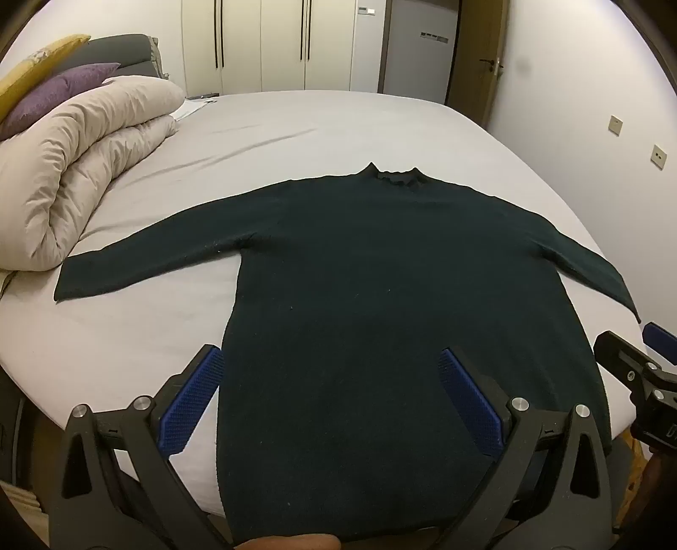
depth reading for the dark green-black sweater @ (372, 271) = 30.5 cm
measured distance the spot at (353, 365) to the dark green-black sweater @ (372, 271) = 12.1 cm
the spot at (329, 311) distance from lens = 26.4 cm
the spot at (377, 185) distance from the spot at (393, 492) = 45.3 cm
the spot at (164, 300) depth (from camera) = 27.3 cm
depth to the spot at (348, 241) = 34.1 cm
